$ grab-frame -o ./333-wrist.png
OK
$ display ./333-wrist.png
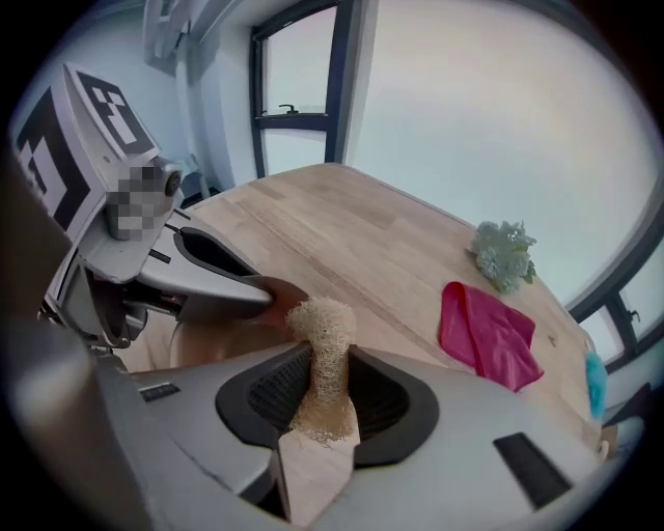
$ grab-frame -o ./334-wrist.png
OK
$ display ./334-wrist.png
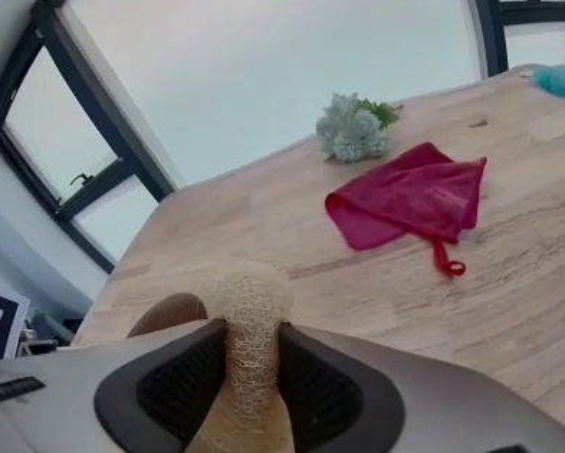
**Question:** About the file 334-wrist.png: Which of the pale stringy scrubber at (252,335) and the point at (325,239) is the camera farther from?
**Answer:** The point at (325,239).

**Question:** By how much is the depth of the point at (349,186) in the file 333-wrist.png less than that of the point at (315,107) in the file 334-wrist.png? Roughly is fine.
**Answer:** 392 millimetres.

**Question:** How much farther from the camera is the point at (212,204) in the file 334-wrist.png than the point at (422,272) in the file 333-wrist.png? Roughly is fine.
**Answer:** 251 millimetres.

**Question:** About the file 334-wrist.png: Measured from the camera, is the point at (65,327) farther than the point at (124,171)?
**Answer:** Yes.

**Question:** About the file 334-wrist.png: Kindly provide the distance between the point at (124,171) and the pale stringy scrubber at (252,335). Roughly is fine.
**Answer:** 1081 millimetres.

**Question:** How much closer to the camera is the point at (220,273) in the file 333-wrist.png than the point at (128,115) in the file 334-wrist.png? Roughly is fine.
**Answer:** 656 millimetres.

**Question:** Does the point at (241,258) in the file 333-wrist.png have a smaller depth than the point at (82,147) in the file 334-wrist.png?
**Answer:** Yes.

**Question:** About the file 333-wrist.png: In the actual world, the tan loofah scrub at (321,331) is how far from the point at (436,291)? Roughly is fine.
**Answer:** 176 millimetres.

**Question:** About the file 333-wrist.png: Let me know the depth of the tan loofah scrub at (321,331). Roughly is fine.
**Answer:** 102 millimetres.

